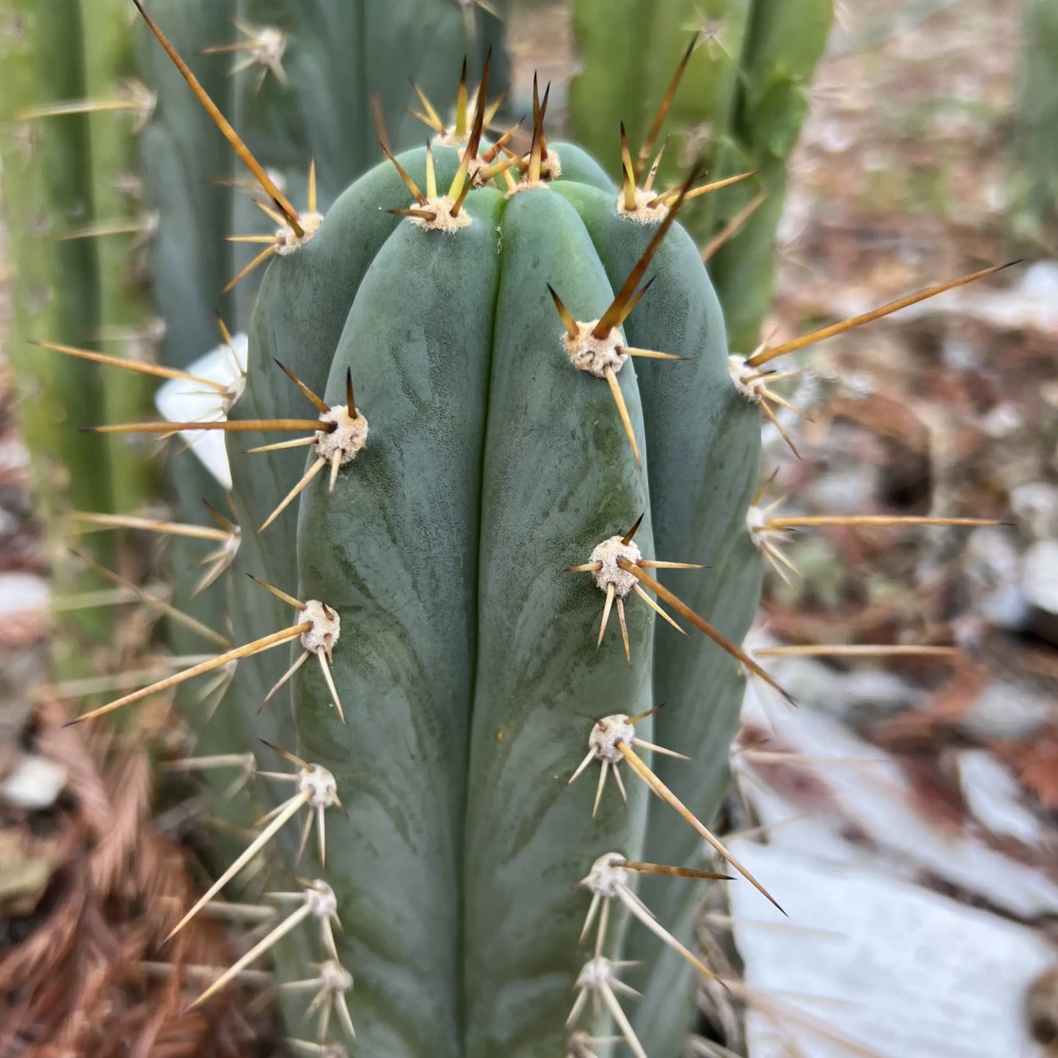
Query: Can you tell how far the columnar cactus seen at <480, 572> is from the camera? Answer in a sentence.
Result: Looking through the camera, the columnar cactus seen at <480, 572> is about 0.213 metres away.
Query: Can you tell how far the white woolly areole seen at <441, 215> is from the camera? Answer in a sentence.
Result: Looking through the camera, the white woolly areole seen at <441, 215> is about 0.200 metres away.
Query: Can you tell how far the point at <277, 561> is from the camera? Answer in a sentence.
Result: Looking through the camera, the point at <277, 561> is about 0.233 metres away.
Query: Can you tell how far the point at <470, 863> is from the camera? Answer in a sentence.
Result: Looking through the camera, the point at <470, 863> is about 0.228 metres away.
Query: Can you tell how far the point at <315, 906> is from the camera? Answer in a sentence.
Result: Looking through the camera, the point at <315, 906> is about 0.229 metres away.
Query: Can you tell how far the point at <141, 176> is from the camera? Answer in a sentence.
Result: Looking through the camera, the point at <141, 176> is about 0.319 metres away.
